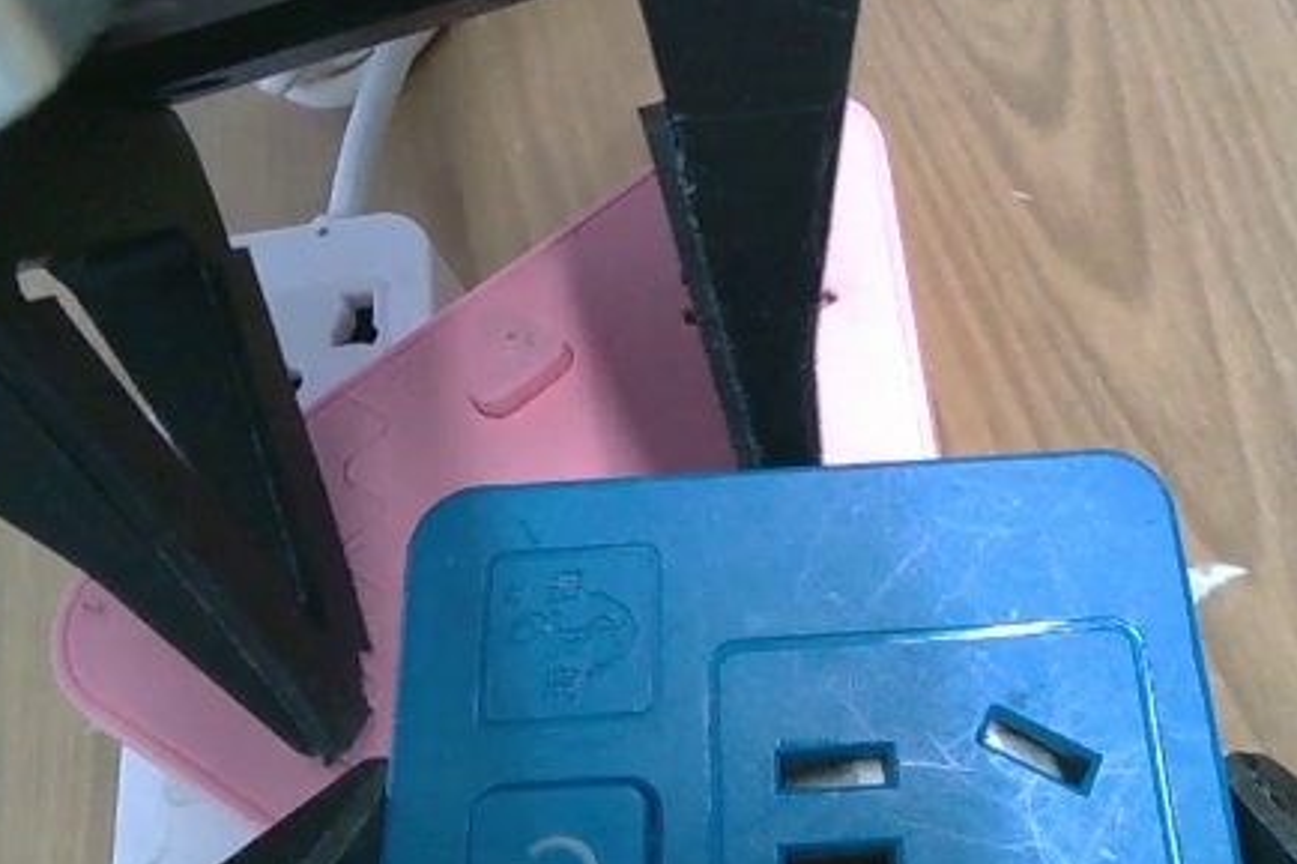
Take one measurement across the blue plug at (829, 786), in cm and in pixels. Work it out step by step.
Physical size ≈ 5.7 cm
Edge pixels: (389, 786), (1223, 786)
Apparent size = 1223 − 389 = 834 px
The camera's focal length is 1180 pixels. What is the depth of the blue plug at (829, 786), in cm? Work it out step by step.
Depth = focal length × physical size ÷ apparent size = 1180 × 5.7 ÷ 834 = 8.1 cm
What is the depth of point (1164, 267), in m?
0.185
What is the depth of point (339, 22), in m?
0.128
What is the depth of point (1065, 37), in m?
0.206
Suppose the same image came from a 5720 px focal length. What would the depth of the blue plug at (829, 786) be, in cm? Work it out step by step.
Depth = focal length × physical size ÷ apparent size = 5720 × 5.7 ÷ 834 = 39.1 cm
